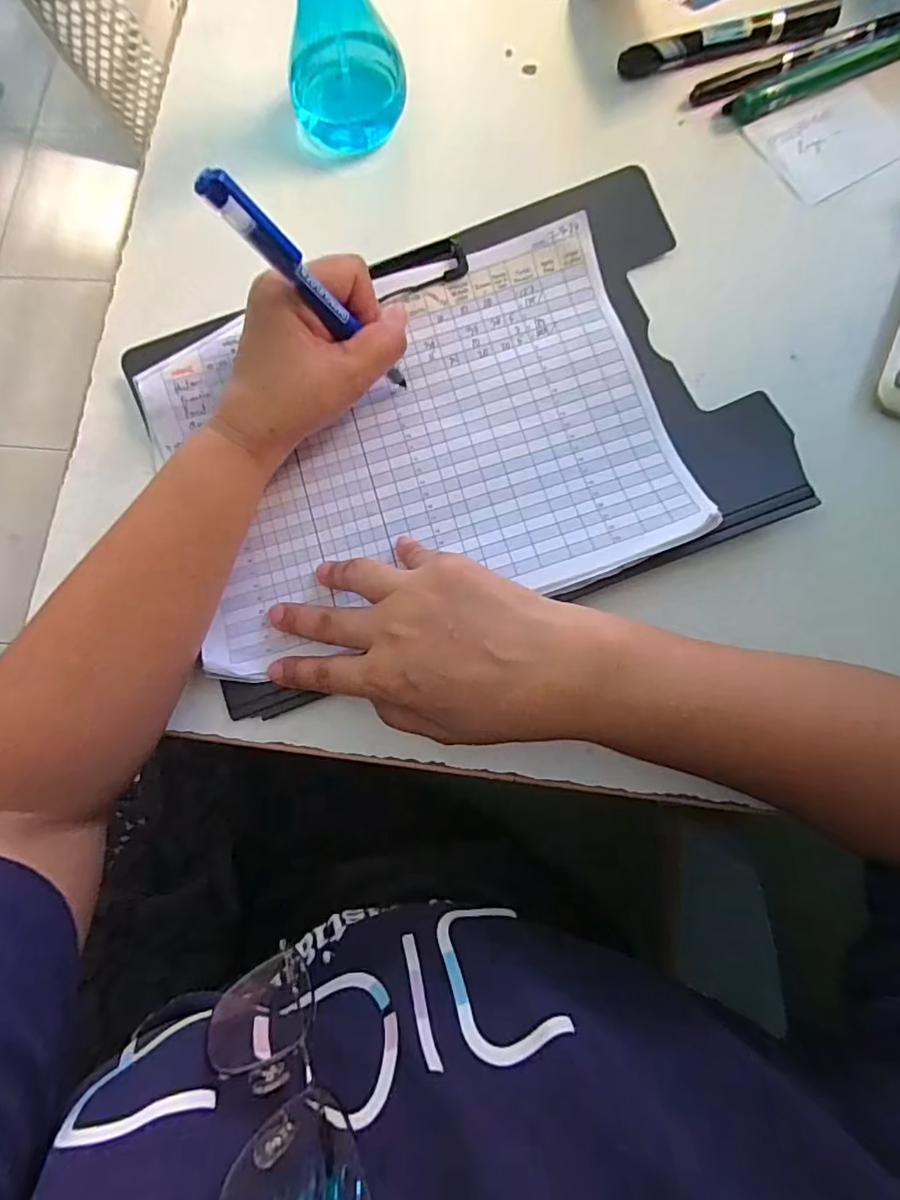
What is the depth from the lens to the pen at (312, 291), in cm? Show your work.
Edge pixels: (201, 172), (405, 388)
True span across the line of sight: about 14.6 cm
Apparent span = sqrt((405 - 201)^2 + (388 - 172)^2) = 297 px
Focal length: about 550 px
Depth = focal length * true span / apparent span = 550 * 14.6 / 297 = 27.0 cm
